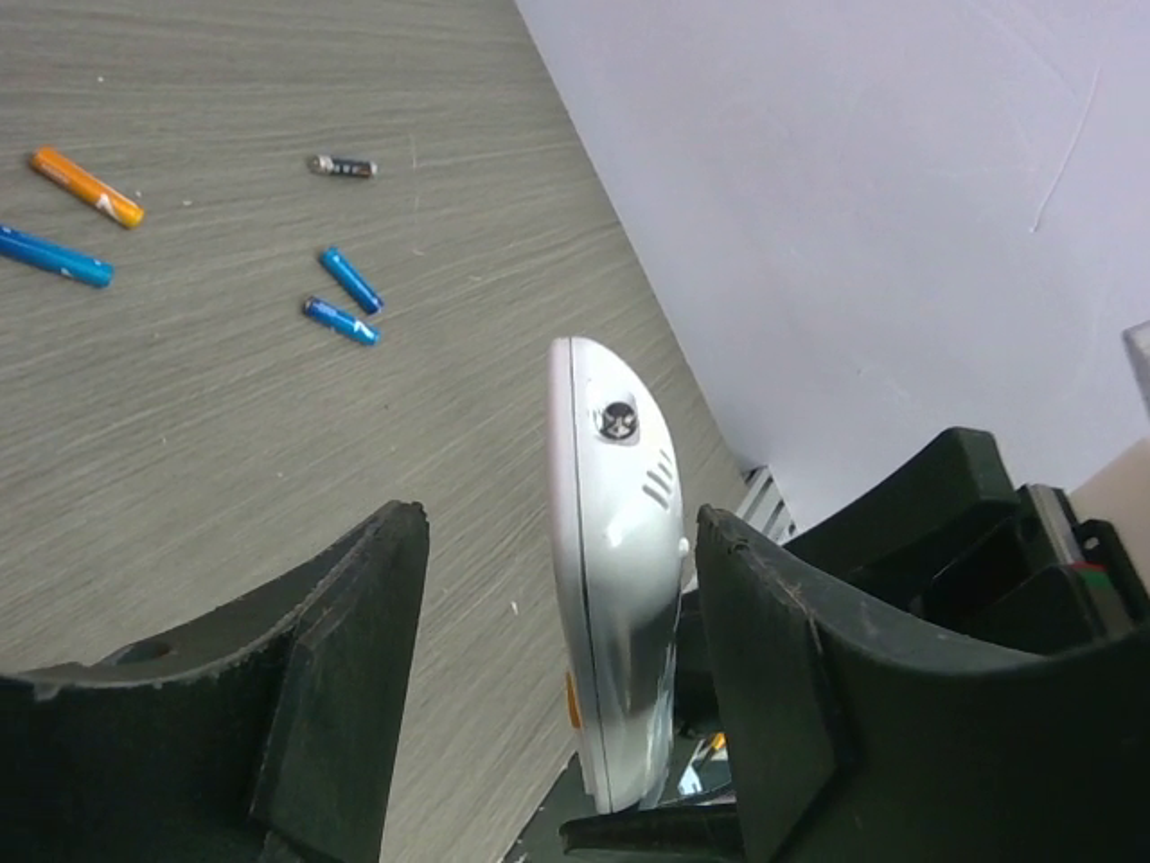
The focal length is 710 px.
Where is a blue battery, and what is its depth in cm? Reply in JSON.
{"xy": [333, 259], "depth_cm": 38.9}
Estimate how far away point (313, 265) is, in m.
0.388
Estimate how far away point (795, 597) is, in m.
0.093
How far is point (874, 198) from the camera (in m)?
0.597
